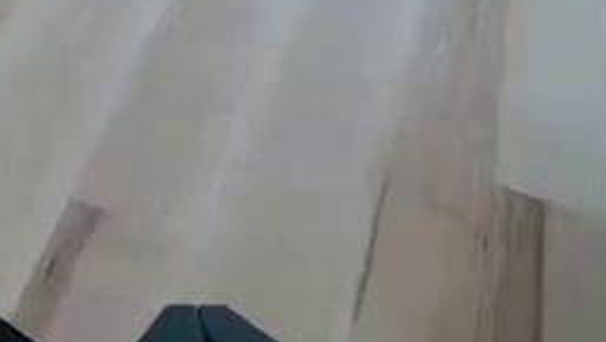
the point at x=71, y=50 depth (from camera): 25.4 cm
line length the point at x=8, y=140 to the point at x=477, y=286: 15.1 cm
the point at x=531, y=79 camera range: 31.6 cm
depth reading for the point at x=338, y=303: 22.8 cm
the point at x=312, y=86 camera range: 27.8 cm
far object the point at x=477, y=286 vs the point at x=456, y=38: The point at x=456, y=38
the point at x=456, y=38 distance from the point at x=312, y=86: 7.0 cm
